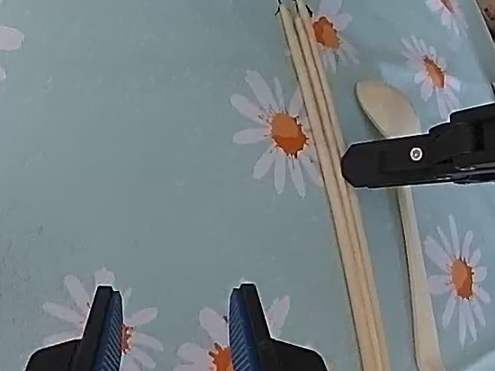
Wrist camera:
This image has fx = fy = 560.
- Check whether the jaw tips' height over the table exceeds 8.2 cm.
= Nope.
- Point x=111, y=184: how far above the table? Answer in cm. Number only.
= 0.0
